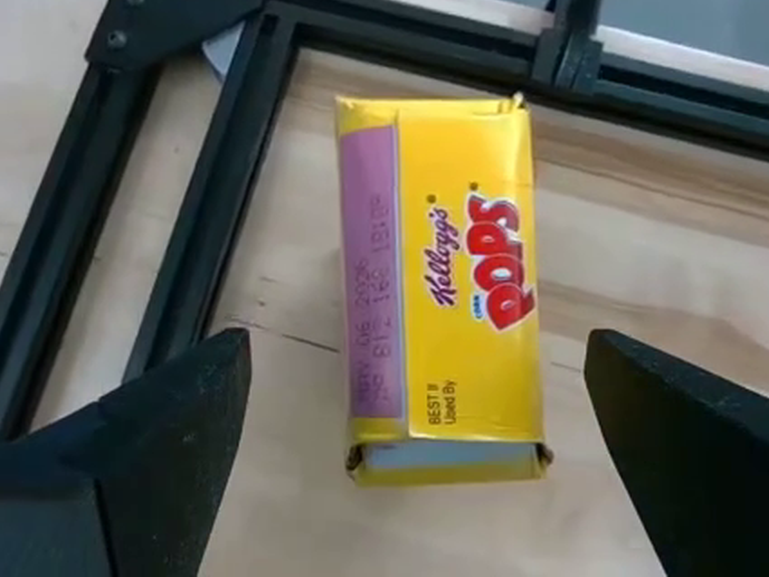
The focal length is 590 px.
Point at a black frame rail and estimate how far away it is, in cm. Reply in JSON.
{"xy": [225, 198], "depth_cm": 23.2}
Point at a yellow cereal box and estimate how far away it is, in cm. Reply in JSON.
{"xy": [444, 288], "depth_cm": 10.7}
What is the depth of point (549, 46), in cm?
23.4
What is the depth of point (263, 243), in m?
0.243
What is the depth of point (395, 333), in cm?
10.5
